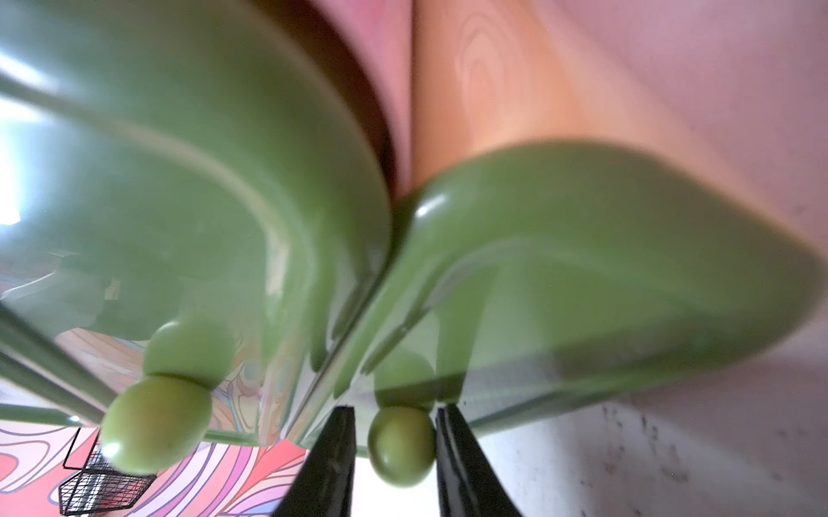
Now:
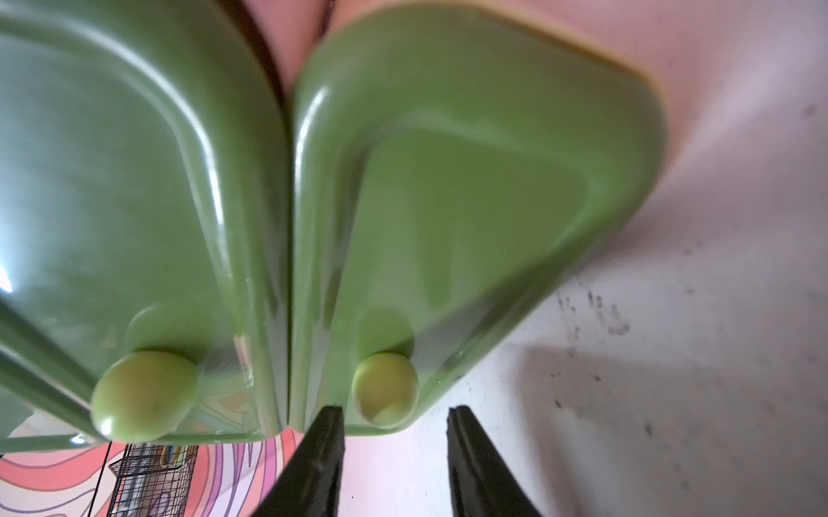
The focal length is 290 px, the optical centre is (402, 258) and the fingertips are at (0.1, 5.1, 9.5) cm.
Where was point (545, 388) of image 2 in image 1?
[571, 491]
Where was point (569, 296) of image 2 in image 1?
[618, 409]
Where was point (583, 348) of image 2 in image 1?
[625, 473]
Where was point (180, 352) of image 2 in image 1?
[197, 380]
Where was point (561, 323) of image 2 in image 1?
[603, 433]
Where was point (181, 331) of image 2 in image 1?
[202, 363]
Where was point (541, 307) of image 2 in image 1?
[587, 408]
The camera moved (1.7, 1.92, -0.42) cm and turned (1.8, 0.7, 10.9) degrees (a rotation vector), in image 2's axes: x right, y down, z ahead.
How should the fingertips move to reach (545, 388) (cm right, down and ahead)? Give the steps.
Same point in image 1: (571, 491)
Lens distortion: small, but non-square pixels can throw off triangulation
Estimated depth ≈ 8.9 cm
Right of the camera ≈ 4.4 cm
Down from the camera ≈ 3.7 cm
Offset = (right, down, depth) - fingertips = (4.4, 3.7, 8.9) - (0.1, 5.1, 9.5) = (4.3, -1.4, -0.6) cm
Between the fingers? maybe
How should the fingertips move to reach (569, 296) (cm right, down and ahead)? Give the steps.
Same point in image 1: (618, 409)
Lens distortion: small
Without the rotation = (618, 409) rotated by (-1.8, -0.7, -10.9) degrees = (641, 375)
Shift in y = 375 - 296 = 79 px
Pixels from centre = 375 - 258 = 117 px
Depth = (focal length × move down - pixels from centre × move ahead) / shift = (290 × 1.92 - 117 × (-0.42)) / 79 = (556.8 - (-49.14)) / 79 = 605.94 / 79 = 7.7 cm
Right of the camera = (x - centre x) × depth / focal length = (569 - 402) × 7.7 / 290 = 4.4 cm
Down from the camera = (y - centre y) × depth / focal length = (296 - 258) × 7.7 / 290 = 1.0 cm
Offset = (right, down, depth) - fingertips = (4.4, 1.0, 7.7) - (0.1, 5.1, 9.5) = (4.3, -4.1, -1.8) cm
Between the fingers? no
